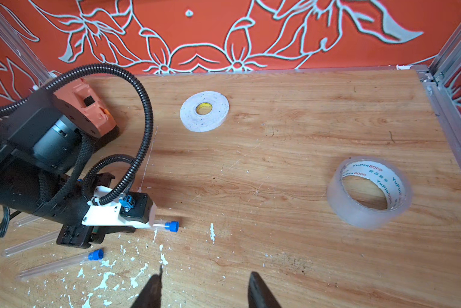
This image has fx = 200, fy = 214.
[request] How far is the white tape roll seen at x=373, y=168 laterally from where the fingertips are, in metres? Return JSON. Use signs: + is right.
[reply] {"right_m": 0.263}
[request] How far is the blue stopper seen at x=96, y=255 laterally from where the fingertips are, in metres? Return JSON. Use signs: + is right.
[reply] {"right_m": -0.190}
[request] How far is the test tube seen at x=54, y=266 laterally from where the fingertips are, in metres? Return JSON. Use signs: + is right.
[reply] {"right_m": -0.268}
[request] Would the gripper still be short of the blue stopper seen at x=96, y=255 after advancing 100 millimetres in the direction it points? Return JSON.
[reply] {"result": true}
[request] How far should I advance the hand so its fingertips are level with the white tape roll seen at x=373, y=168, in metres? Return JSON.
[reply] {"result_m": 0.226}
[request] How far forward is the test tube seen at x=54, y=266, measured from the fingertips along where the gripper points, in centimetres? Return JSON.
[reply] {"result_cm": 18.1}
